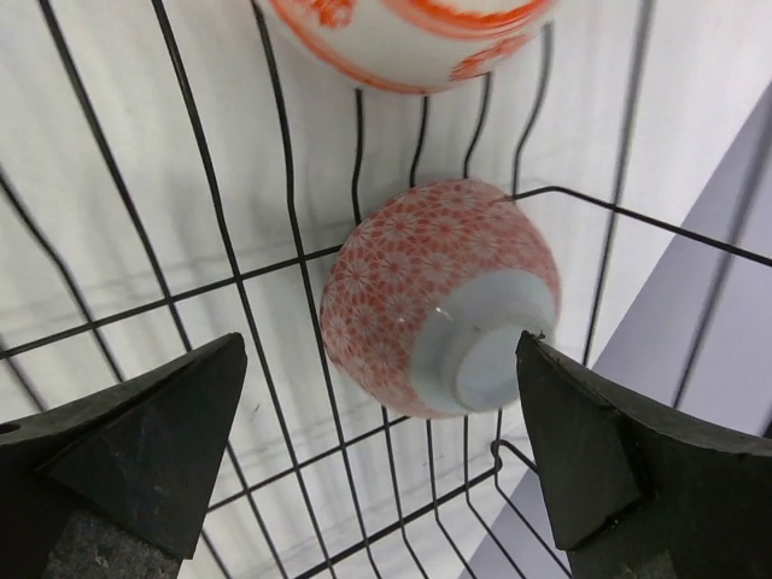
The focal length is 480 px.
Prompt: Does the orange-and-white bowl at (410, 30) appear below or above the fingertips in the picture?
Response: above

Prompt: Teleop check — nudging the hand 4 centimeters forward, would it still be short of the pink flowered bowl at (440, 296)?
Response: no

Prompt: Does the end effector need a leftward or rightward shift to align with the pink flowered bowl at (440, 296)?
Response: right

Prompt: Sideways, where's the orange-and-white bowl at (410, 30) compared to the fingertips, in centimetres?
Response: 0.9 centimeters to the right

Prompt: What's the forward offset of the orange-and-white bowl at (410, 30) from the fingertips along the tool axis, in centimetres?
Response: 4.5 centimeters

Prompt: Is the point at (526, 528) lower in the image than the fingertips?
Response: yes

